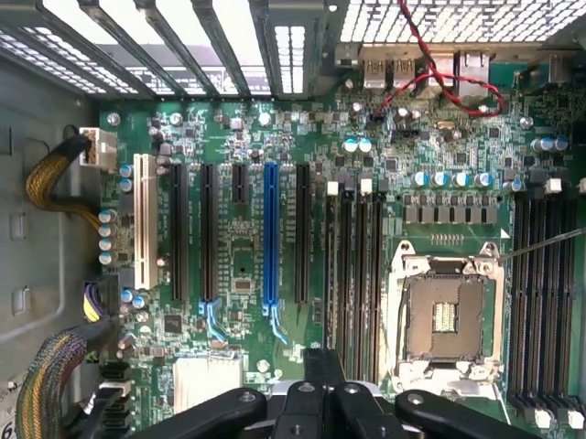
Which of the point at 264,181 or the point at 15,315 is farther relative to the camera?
the point at 264,181

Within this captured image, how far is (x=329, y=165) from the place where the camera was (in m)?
0.240

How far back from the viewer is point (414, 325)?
0.241 m

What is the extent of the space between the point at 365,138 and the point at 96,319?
0.198 metres

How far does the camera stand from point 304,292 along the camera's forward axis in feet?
0.780

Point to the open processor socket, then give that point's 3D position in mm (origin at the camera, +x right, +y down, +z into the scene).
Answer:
(445, 316), at (103, 63, 241)

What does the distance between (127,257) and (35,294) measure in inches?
2.31

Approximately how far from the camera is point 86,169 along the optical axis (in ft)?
0.764

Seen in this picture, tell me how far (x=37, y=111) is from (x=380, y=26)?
7.43 inches

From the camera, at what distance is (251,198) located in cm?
24.2

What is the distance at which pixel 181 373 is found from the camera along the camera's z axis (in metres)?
0.238

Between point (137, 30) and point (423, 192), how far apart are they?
18.6 centimetres

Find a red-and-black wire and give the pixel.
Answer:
(437,74)

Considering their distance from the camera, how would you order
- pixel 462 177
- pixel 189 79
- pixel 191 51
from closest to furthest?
pixel 191 51 → pixel 189 79 → pixel 462 177

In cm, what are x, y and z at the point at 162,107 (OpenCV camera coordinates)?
(-8.6, -7.8, 23.9)

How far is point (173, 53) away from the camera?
0.553ft

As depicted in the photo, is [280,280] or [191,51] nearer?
[191,51]

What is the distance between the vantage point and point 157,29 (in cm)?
14.5

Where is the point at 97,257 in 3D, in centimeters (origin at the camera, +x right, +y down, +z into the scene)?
(-13.4, 2.3, 24.7)
